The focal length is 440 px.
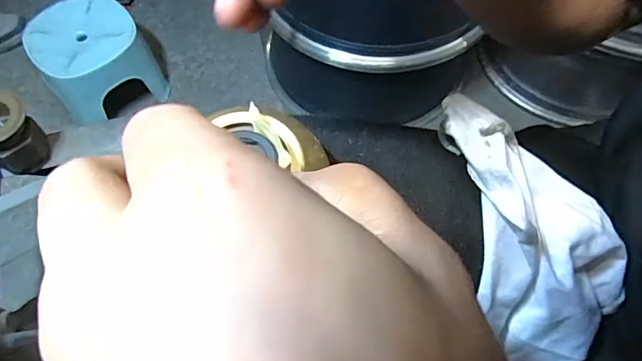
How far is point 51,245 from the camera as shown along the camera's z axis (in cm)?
8.4

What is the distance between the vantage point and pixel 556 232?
0.260 metres

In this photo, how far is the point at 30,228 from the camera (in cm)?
52.2

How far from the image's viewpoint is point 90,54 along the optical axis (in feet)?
2.797

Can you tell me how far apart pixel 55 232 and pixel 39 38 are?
0.972m

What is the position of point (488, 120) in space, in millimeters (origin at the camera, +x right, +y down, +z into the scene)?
(86, -31, 234)

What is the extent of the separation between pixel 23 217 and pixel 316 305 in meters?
0.583

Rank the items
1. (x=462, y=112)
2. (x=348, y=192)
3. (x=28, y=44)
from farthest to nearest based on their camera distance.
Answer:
(x=28, y=44) → (x=462, y=112) → (x=348, y=192)

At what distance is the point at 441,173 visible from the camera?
0.233 m

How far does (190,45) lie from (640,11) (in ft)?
3.209

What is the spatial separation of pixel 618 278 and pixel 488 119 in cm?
14.5

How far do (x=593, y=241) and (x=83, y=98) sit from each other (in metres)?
0.905

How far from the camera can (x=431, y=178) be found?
0.226m

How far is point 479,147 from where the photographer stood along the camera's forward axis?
0.741ft

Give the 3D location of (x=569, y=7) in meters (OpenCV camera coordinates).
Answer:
(0.156, -0.109, 0.290)

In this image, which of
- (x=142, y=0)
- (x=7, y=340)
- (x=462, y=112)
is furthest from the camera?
(x=142, y=0)

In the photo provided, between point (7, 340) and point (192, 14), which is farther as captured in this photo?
point (192, 14)

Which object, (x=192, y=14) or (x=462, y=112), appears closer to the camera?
(x=462, y=112)

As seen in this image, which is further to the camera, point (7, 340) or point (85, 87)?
point (85, 87)

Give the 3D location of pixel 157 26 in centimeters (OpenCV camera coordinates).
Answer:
(-42.1, -39.8, 109.6)

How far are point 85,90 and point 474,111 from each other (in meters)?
0.845

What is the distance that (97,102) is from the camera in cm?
89.3

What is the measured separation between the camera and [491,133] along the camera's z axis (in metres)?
0.228
